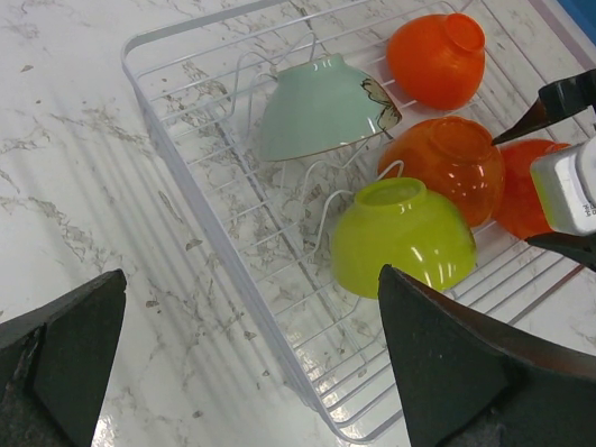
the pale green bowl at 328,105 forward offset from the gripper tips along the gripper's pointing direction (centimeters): 19
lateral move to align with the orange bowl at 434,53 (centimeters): 18 to the right
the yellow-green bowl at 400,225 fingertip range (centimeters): 19
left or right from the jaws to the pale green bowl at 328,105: right
